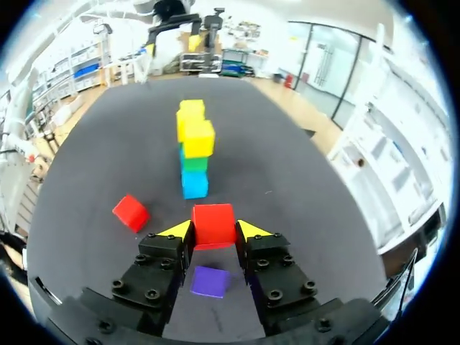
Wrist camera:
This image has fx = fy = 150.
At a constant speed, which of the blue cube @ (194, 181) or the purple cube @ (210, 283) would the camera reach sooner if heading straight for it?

The purple cube.

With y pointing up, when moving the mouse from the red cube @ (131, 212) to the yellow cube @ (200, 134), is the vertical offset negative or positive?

Positive.

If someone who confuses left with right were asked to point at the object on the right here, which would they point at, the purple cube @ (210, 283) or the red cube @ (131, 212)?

The red cube.

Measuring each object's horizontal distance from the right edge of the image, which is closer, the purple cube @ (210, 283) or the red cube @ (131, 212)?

The purple cube.

